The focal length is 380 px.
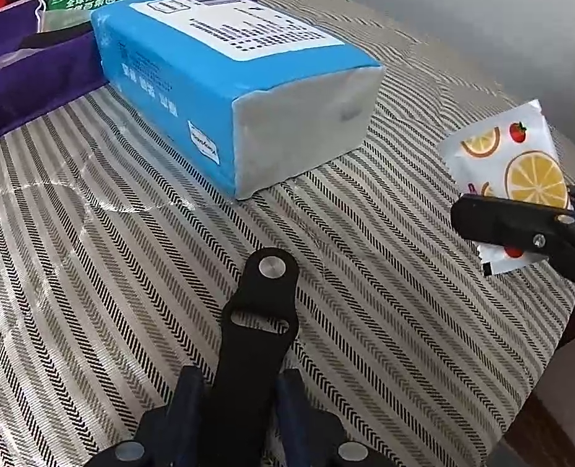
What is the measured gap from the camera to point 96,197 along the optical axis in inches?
6.38

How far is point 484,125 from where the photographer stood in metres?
0.13

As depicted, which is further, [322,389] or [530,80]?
[530,80]

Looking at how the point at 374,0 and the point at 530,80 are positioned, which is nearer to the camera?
the point at 530,80

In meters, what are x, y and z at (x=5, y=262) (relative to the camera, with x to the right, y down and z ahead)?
(-0.122, 0.009, 0.132)

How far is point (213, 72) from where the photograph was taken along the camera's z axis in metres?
0.13

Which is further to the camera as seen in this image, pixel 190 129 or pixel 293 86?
pixel 190 129

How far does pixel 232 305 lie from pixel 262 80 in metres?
0.08

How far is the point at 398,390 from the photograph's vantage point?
128 mm

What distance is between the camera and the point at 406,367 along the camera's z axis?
13.5cm

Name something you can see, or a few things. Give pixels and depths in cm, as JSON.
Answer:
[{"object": "black strap", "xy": [252, 349], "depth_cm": 12.5}, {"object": "blue tissue pack", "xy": [234, 83], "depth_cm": 12.9}, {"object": "purple cloth", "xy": [11, 89], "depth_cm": 17.6}]

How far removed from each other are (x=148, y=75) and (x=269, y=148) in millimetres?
74

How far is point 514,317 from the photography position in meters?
0.16

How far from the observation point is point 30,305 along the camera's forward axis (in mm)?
123

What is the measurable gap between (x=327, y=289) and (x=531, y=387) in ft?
0.36

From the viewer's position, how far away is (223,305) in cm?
13.8

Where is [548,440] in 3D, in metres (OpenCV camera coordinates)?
(0.646, 0.452, 0.646)

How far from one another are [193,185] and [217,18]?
0.09 m
